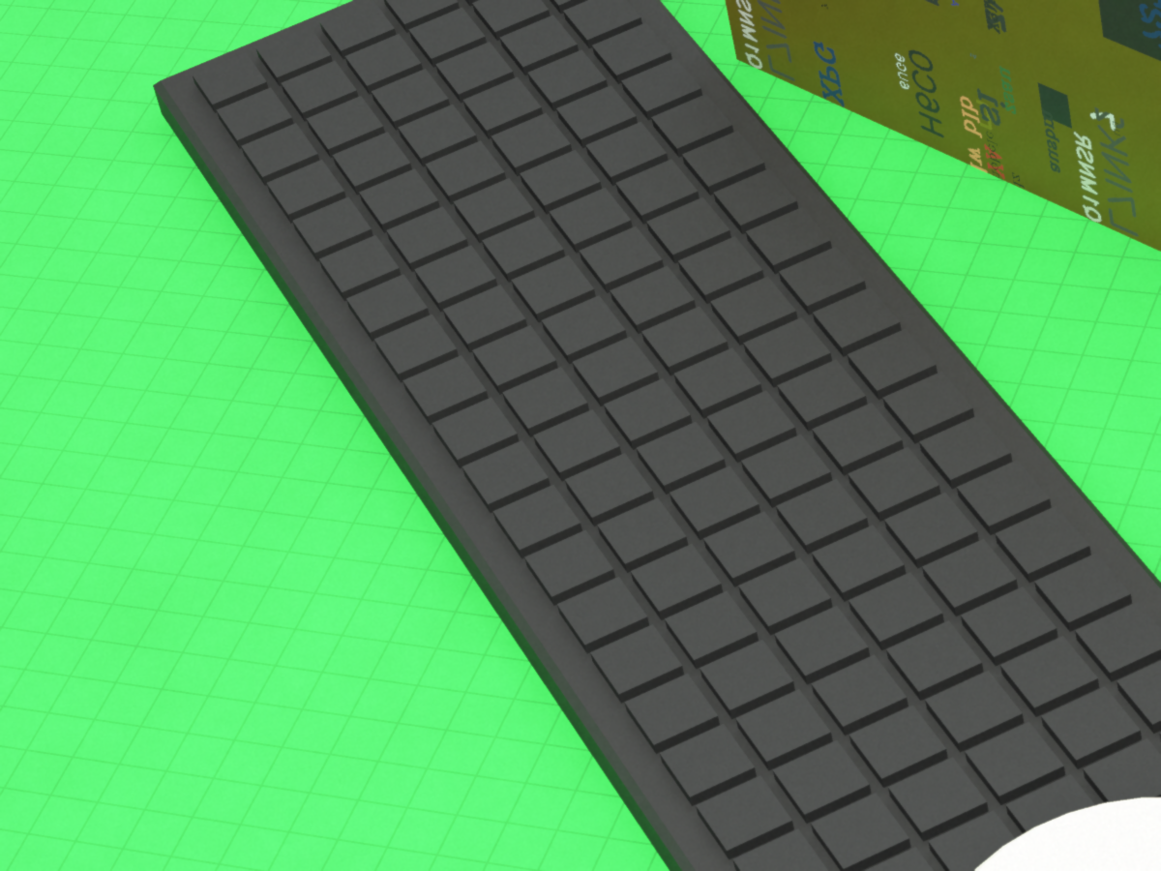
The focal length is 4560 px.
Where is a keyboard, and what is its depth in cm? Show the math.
Position in the image: (688, 434)
Edge pixels: (466, 568), (899, 278)
Apparent size = √((899 − 466)² + (568 − 278)²) = 521 px
Physical size ≈ 13.3 cm
Depth = focal length × physical size / apparent size = 4560 × 13.3 / 521 = 116.4 cm
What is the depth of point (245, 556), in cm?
111.4
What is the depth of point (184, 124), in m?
1.227
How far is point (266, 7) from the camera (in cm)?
128.3
